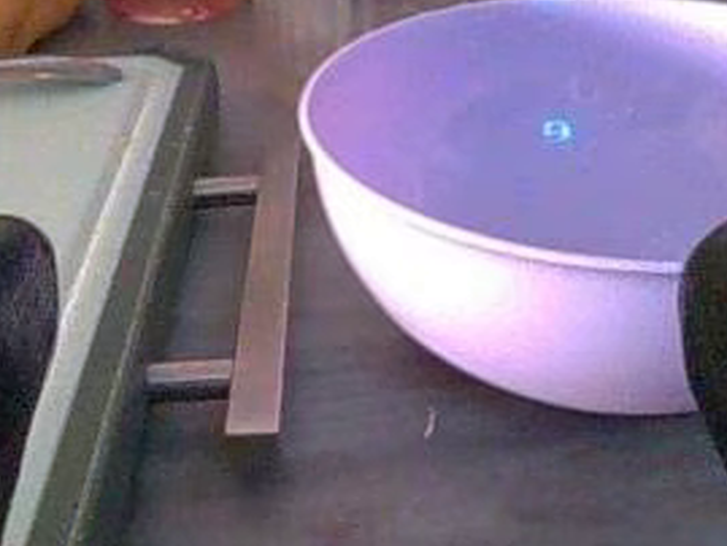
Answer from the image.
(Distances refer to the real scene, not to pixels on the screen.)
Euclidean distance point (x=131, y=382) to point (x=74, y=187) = 0.09 m
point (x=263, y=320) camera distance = 0.25 m
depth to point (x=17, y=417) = 0.09 m
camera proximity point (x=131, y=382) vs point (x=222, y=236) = point (x=131, y=382)
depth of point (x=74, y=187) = 0.30 m
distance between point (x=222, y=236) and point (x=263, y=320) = 0.06 m
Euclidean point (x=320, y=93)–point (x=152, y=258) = 0.06 m
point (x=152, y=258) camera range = 0.27 m
